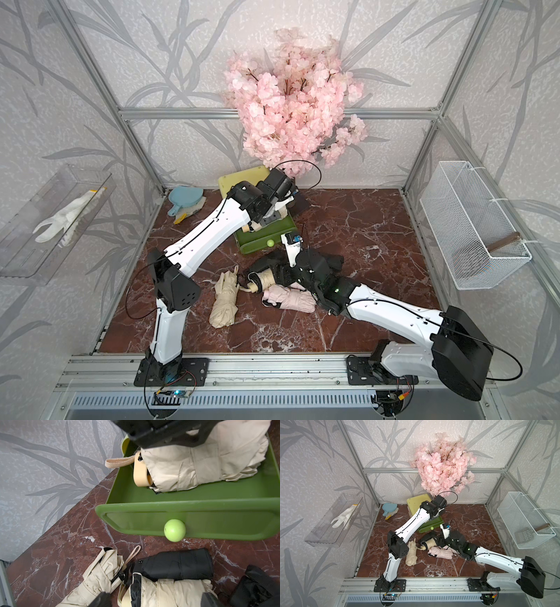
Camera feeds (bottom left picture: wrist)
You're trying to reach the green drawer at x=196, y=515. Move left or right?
right
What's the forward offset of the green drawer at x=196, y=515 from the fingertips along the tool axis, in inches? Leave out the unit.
2
